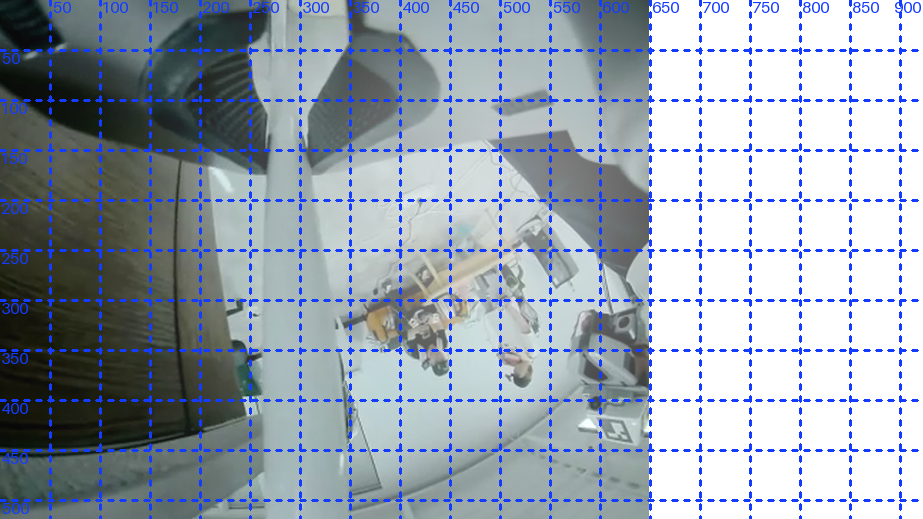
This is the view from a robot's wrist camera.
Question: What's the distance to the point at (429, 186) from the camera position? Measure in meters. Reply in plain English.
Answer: Somewhere near 1.23 metres.

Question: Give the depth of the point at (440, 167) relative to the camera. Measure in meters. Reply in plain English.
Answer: Roughly 1.13 metres.

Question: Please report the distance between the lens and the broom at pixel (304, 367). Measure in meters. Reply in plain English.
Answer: The broom at pixel (304, 367) sits about 0.06 metres away.

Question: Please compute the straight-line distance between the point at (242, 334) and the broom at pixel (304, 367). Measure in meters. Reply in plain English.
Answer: 2.48 metres

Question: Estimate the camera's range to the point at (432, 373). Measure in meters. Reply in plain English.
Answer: The depth is 2.66 metres.

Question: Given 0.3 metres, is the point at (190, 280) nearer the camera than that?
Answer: Yes

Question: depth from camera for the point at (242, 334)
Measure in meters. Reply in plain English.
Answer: I'd estimate 2.22 metres.

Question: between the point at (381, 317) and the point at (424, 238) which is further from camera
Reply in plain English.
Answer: My answer is the point at (381, 317).

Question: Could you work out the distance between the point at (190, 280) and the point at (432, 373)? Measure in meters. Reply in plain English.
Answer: Best guess: 3.38 metres.

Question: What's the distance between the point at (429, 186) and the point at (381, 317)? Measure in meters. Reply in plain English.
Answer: The distance is about 1.88 metres.

